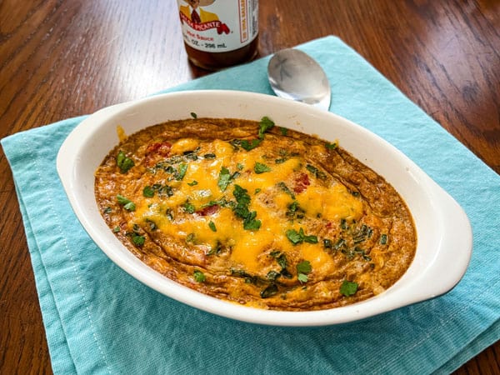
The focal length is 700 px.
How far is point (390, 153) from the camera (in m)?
0.407
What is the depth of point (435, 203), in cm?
38.3
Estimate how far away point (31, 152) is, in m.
0.475
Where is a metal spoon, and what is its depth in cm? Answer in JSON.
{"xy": [299, 78], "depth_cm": 51.0}
